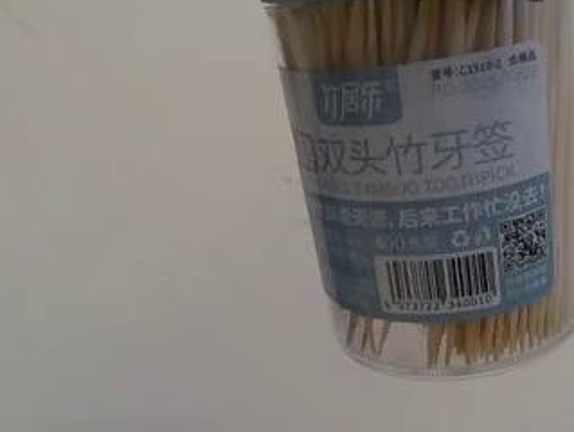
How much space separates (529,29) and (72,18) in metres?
0.60

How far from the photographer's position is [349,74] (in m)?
0.12

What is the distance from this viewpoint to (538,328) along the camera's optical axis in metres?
0.13

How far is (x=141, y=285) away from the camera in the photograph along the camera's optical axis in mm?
558

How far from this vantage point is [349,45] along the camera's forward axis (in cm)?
11.3

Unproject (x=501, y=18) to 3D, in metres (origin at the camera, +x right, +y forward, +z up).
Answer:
(0.033, 0.107, 0.030)

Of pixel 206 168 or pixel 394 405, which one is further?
pixel 206 168

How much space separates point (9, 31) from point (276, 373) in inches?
16.34

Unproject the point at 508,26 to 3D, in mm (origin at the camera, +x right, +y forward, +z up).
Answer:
(34, 108, 29)

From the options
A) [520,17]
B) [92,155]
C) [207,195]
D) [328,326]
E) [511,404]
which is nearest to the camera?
[520,17]

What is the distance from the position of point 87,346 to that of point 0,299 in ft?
0.33

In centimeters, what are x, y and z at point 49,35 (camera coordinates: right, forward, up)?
(-20.9, 65.8, 16.0)

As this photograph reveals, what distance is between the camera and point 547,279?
127 millimetres

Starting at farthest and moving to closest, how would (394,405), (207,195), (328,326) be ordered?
(207,195) > (328,326) > (394,405)

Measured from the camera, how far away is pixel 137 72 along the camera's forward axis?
60.9 cm

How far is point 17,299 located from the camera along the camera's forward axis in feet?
1.99

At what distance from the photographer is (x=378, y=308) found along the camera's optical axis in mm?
132

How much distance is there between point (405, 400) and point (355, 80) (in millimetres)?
369

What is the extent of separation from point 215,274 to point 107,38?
239 millimetres

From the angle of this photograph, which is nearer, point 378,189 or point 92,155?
point 378,189

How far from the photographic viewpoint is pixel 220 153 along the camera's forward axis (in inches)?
21.89

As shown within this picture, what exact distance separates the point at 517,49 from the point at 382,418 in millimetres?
379
